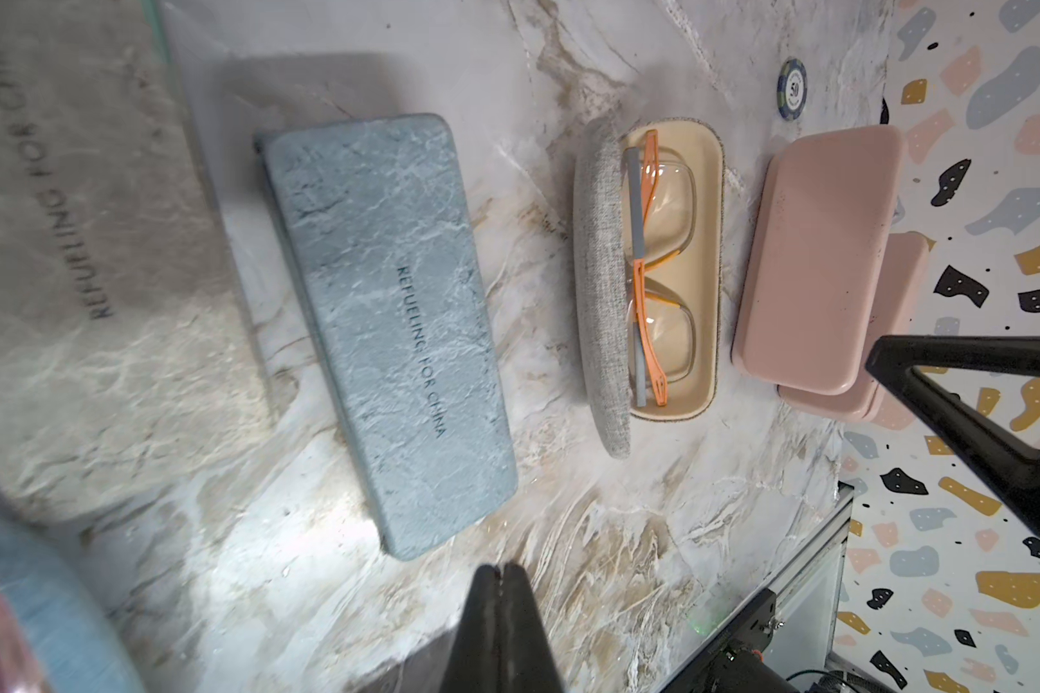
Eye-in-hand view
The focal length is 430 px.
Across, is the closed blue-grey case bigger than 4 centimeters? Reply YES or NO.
YES
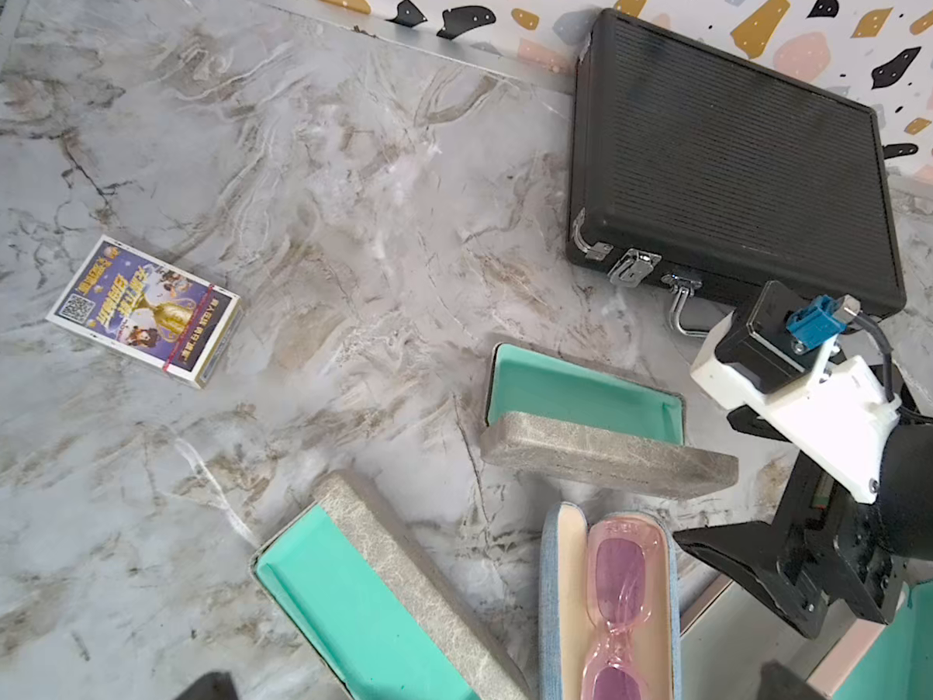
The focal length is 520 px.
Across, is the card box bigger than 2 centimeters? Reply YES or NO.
YES
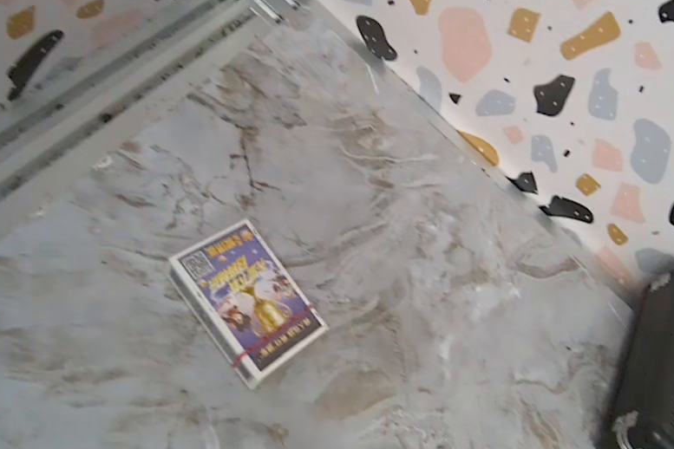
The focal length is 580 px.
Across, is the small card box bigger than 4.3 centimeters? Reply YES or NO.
YES
